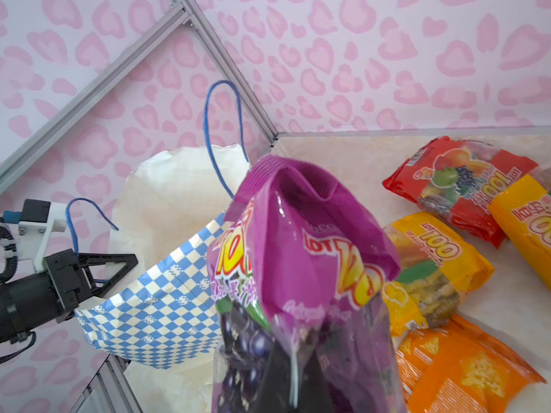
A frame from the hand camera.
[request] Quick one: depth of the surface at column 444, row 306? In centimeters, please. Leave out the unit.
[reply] 30.9
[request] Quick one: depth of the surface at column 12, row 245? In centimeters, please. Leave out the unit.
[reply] 33.4
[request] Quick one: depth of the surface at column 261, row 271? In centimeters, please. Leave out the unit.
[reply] 8.7
